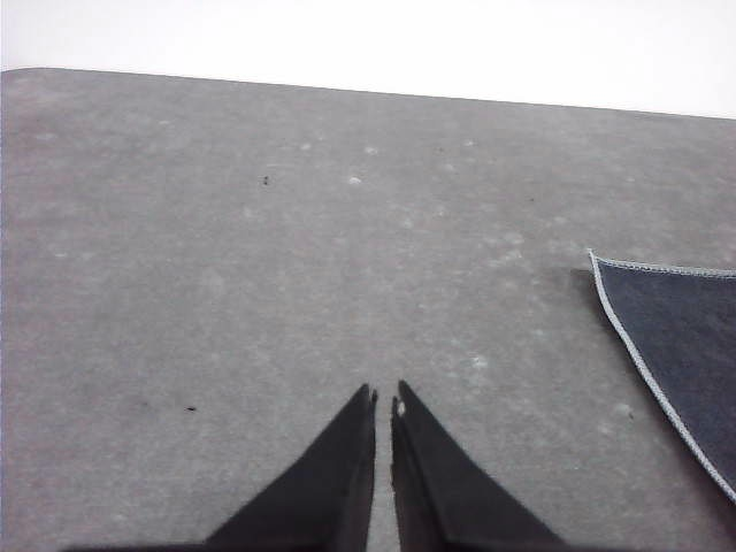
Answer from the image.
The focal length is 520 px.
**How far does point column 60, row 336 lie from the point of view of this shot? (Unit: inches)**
11.1

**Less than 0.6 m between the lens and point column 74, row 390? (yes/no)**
yes

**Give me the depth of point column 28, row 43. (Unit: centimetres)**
64.1

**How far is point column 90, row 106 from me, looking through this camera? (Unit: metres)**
0.561

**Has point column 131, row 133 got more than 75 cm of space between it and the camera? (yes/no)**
no

